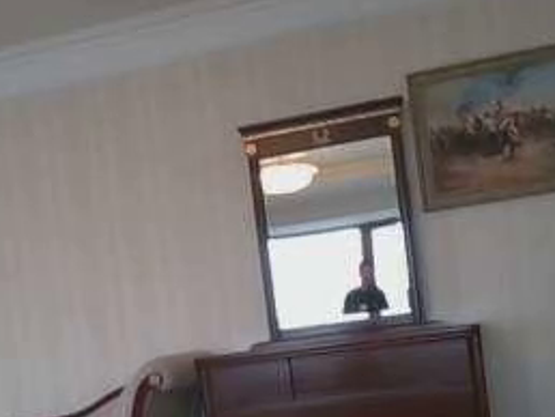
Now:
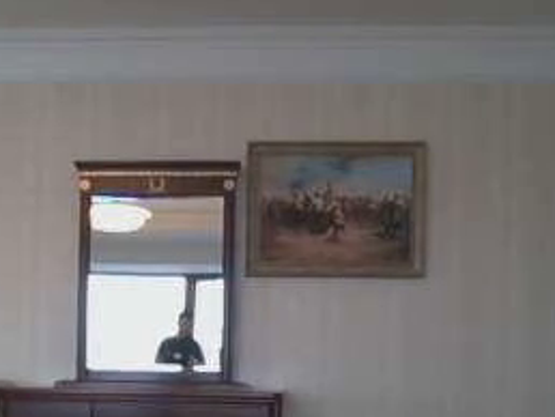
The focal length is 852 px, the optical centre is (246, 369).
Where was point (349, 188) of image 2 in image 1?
[521, 101]
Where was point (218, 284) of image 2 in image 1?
[395, 228]
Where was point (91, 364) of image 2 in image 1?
[282, 324]
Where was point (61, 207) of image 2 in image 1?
[232, 176]
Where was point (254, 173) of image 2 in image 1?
[418, 105]
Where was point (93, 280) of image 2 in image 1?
[274, 244]
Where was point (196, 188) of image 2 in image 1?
[361, 131]
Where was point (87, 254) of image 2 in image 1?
[263, 219]
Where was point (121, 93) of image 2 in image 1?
[273, 52]
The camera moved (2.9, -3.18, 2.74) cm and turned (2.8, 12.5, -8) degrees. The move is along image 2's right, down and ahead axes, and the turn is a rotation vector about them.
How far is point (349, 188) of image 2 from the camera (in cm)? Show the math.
Same point in image 1: (521, 101)
Lens distortion: small
Without the rotation = (521, 101) rotated by (-2.8, -12.5, 8) degrees = (354, 183)
Parallax in x = 354 − 349 = 5 px, too small to triangulate
Depth ≈ 371.8 cm
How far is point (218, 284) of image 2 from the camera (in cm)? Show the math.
Same point in image 1: (395, 228)
Lens distortion: small
Without the rotation = (395, 228) rotated by (-2.8, -12.5, 8) degrees = (223, 281)
Parallax in x = 223 − 218 = 5 px, too small to triangulate
Depth ≈ 373.3 cm
